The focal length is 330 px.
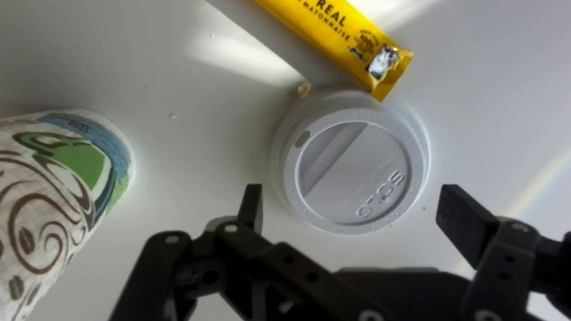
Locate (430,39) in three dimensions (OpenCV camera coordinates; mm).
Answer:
(72, -62, 166)

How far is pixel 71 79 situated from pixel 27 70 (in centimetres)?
2.4

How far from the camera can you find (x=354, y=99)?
178 millimetres

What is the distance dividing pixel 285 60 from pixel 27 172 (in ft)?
0.401

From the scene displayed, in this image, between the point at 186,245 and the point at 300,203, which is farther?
the point at 300,203

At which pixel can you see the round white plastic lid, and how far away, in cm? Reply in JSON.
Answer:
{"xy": [357, 169], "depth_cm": 19.2}

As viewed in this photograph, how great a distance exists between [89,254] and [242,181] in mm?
125

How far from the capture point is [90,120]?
175 millimetres

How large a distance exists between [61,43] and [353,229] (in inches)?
7.65

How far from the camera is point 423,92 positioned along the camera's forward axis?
0.176m

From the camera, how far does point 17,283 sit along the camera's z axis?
0.101 meters

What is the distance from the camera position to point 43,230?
4.48 inches

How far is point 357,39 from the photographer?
0.158m

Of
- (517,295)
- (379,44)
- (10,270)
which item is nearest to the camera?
(517,295)

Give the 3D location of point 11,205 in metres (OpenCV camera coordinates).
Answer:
(-0.090, 0.014, 0.106)

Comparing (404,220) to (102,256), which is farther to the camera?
(102,256)

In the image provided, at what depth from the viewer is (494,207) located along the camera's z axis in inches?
7.92

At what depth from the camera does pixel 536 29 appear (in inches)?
6.43
